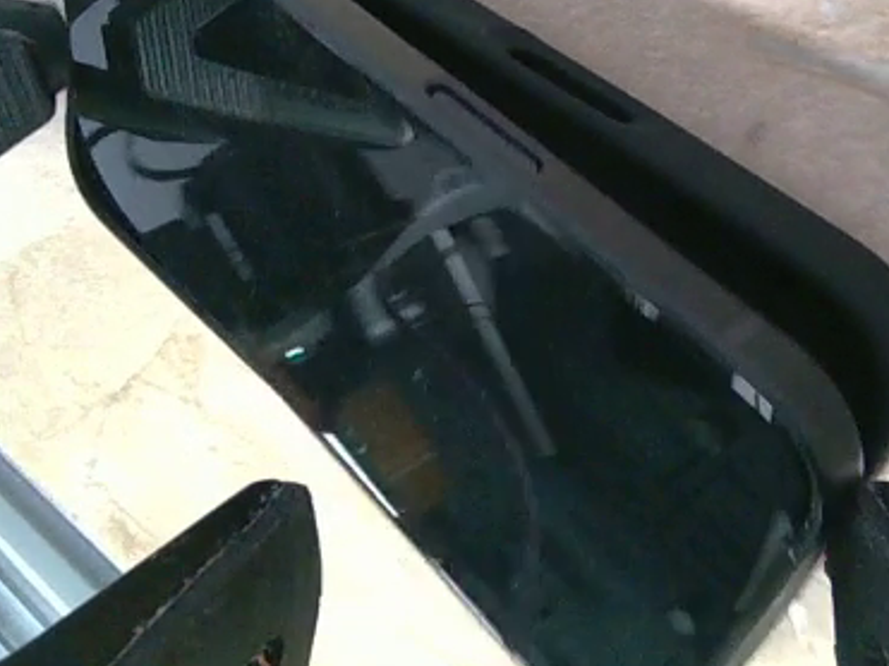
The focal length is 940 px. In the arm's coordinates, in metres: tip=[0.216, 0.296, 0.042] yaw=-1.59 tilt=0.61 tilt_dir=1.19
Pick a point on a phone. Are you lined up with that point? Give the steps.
Phone: at (473, 334)
Going straight down, the gripper lands at: (615, 499)
Offset right in the picture ≈ -0.020 m
Offset up in the picture ≈ 0.015 m
Picture right, in the arm's axes = (cos(yaw), sin(yaw)) = (cos(-1.59), sin(-1.59)) = (-0.019, -1.000)
Picture up, in the arm's axes = (-sin(yaw), cos(yaw)) = (1.000, -0.019)
Move = offset right · picture right + offset up · picture up = -0.020 · (-0.019, -1.000) + 0.015 · (1.000, -0.019) = (0.015, 0.020) m
Target = tip + move = (0.216, 0.296) + (0.015, 0.020) = (0.231, 0.316) m
Length of the move = √(0.015² + 0.020²) = 0.025 m
Lined up (within 0.02 m)? 0.025 ≥ 0.02, so no
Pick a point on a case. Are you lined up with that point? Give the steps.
Case: at (760, 238)
Going straight down, the gripper lands at: (615, 499)
Offset right in the picture ≈ 0.008 m
Offset up in the picture ≈ 0.027 m
Picture right, in the arm's axes = (cos(yaw), sin(yaw)) = (cos(-1.59), sin(-1.59)) = (-0.019, -1.000)
Picture up, in the arm's axes = (-sin(yaw), cos(yaw)) = (1.000, -0.019)
Move = offset right · picture right + offset up · picture up = 0.008 · (-0.019, -1.000) + 0.027 · (1.000, -0.019) = (0.027, -0.009) m
Target = tip + move = (0.216, 0.296) + (0.027, -0.009) = (0.243, 0.287) m
Length of the move = √(0.027² + (-0.009)²) = 0.028 m
Lined up (within 0.02 m)? 0.028 ≥ 0.02, so no
